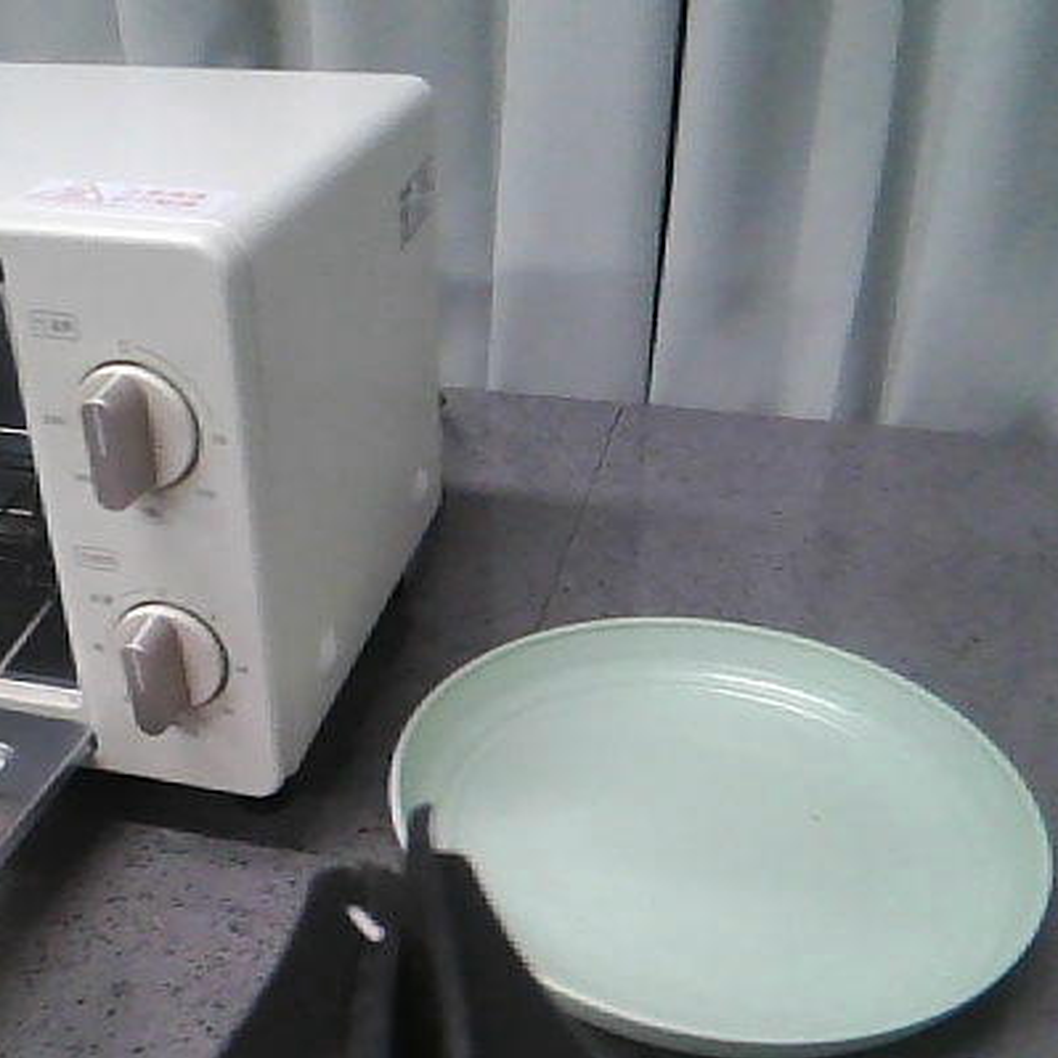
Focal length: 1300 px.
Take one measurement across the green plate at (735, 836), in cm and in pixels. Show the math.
Real size ~ 19.1 cm
Edges: (391, 784), (1047, 893)
Size in the image = sqrt((1047 - 391)**2 + (893 - 784)**2) = 665 px
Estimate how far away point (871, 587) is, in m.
0.560
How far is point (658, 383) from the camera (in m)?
0.720
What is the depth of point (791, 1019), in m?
0.357
